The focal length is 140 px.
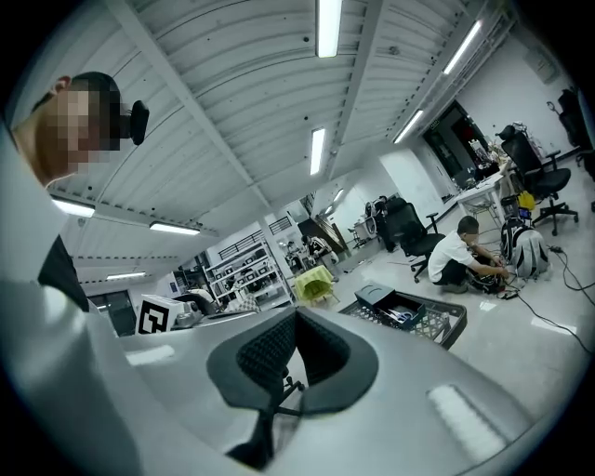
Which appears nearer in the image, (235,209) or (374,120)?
(374,120)

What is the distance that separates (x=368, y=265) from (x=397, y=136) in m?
3.382

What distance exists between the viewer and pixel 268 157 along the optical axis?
230.3 cm

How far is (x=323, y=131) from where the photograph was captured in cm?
169.2

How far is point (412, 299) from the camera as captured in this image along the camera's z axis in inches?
19.53

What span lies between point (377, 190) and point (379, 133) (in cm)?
165.5

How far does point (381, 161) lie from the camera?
3.218 metres

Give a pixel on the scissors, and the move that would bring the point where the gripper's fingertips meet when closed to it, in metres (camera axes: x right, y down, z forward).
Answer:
[403, 316], offset (0.457, 0.276, 0.360)

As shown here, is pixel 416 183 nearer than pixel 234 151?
No

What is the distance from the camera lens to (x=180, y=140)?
1.172 m

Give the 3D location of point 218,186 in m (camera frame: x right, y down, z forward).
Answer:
(-1.487, -0.983, 2.328)

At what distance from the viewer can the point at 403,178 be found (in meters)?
3.148

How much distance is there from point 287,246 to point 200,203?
14.042 ft

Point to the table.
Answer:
(447, 328)

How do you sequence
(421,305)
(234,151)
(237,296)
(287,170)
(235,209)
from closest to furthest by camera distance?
(421,305) → (234,151) → (237,296) → (287,170) → (235,209)

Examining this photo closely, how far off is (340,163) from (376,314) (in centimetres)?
407.3

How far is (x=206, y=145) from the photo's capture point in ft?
4.797

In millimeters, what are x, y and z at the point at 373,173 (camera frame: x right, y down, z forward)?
(2272, -1978, 3709)

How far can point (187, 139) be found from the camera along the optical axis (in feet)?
3.997
